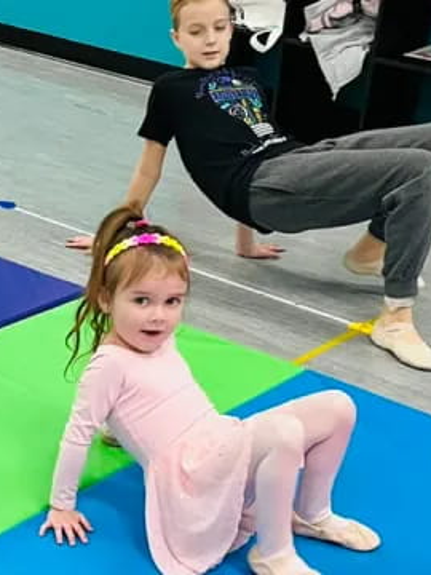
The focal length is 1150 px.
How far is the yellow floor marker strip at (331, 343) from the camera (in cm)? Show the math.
Edge pixels: (293, 360), (372, 322)
Physical span ≈ 22.6 cm
Span in the image = √((372 − 293)² + (360 − 322)²) = 88 px
Distance from the camera = focal length × physical span ÷ span in the image = 1150 × 22.6 ÷ 88 = 295.3 cm
